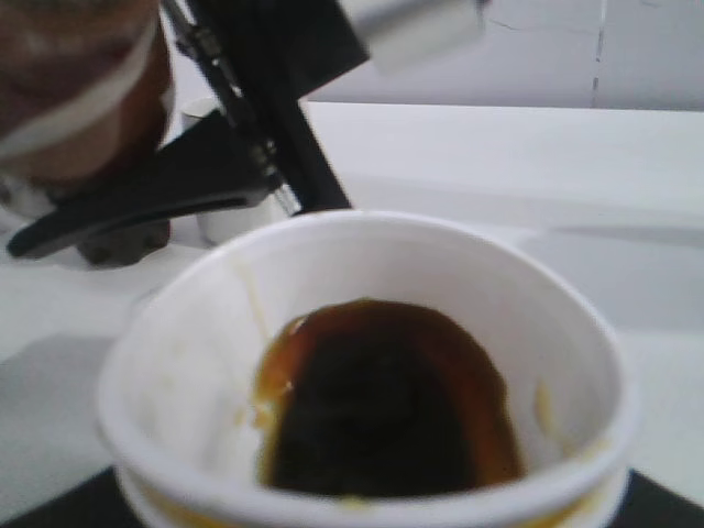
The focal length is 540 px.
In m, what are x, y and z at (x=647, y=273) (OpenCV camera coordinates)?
(0.169, 0.016, 0.313)

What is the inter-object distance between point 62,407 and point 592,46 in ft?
1.880

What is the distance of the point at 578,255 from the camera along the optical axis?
0.332 meters

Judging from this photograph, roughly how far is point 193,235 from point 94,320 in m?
0.096

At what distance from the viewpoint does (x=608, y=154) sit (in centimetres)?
46.4

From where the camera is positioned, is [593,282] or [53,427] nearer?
[53,427]

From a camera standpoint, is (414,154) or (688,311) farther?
(414,154)

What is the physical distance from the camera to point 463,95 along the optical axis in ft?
2.129

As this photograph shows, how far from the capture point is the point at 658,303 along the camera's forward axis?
28.9cm

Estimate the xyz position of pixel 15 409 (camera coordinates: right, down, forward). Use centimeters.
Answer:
(-14.4, 7.0, 23.4)

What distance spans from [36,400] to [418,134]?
40.9 cm

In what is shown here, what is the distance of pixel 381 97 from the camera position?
67.6 cm

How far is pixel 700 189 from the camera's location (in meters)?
0.398

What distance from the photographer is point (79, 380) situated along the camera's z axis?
9.96 inches

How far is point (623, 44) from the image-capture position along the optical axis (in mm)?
558

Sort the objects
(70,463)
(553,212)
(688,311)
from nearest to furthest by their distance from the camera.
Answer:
(70,463)
(688,311)
(553,212)

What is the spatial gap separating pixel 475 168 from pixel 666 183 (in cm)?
14.1

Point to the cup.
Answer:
(363,385)
